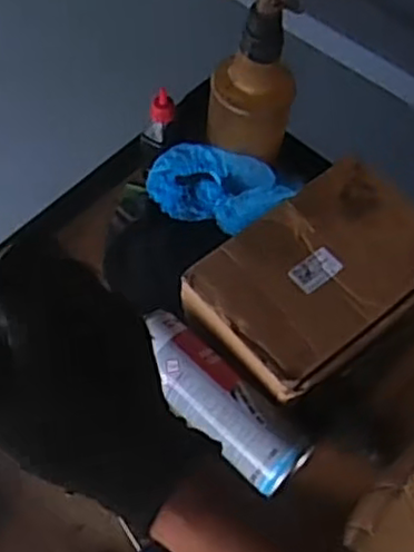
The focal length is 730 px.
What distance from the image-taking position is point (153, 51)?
256.0cm

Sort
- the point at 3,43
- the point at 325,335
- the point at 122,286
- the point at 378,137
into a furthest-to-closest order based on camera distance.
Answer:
the point at 3,43 > the point at 378,137 > the point at 122,286 > the point at 325,335

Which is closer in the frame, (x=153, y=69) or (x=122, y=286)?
(x=122, y=286)

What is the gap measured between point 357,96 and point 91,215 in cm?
149.1

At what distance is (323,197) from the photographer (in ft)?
2.510

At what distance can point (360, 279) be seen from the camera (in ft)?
2.373

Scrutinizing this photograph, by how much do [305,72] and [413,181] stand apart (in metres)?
0.463

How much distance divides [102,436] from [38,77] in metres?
2.466

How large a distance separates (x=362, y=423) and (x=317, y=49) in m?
1.661

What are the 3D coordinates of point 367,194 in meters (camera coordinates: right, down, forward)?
(0.167, -0.085, 0.766)

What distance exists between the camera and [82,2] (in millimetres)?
2468

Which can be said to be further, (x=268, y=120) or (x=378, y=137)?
(x=378, y=137)

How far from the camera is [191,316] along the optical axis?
747 millimetres

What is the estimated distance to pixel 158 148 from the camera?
80.4 centimetres

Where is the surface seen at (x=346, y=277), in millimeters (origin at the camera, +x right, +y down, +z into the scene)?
(138, 1, 728)

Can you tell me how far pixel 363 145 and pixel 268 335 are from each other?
1642mm

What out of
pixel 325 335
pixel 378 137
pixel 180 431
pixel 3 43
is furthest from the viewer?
pixel 3 43

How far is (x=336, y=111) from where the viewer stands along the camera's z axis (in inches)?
87.62

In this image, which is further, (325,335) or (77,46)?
(77,46)

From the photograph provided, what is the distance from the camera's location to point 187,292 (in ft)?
2.376

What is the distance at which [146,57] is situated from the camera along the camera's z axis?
2578 millimetres

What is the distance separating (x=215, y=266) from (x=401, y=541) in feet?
0.986

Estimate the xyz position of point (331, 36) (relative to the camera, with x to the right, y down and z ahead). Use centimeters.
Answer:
(35.9, -69.4, 210.5)
